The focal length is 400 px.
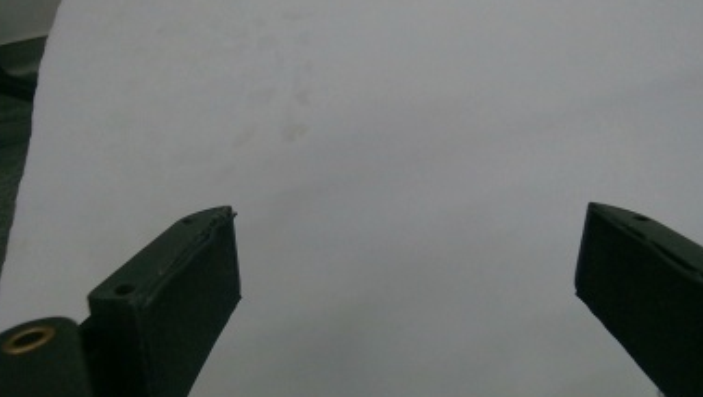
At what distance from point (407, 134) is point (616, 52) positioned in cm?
12.1

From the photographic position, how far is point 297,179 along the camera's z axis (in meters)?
0.17

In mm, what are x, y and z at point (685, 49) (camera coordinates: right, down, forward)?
(170, -76, 197)

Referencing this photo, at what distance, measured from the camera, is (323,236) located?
155 mm

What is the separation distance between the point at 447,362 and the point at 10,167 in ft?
3.40

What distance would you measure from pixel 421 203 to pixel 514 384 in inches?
2.81

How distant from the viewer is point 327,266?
0.15 meters

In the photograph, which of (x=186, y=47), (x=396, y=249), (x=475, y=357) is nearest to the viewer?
(x=475, y=357)

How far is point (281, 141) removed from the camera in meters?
0.18

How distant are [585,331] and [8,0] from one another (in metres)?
1.35

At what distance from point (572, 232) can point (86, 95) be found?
0.24 metres

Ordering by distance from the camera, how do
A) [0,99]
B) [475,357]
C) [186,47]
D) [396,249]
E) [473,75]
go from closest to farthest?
1. [475,357]
2. [396,249]
3. [473,75]
4. [186,47]
5. [0,99]

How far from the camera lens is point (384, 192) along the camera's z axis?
0.540ft

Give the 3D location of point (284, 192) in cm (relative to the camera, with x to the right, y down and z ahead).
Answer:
(-2.8, -0.3, 16.9)

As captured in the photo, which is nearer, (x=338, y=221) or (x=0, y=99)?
(x=338, y=221)

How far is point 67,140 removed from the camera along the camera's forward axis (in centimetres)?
19.6

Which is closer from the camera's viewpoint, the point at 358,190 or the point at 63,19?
the point at 358,190

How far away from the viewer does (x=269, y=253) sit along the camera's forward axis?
0.502 ft

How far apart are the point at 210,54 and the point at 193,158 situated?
74 mm

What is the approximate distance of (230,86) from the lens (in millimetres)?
208

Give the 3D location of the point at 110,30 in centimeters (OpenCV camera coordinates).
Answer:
(-14.4, -10.0, 24.4)

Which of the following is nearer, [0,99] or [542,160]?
[542,160]

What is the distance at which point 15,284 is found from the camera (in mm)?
156
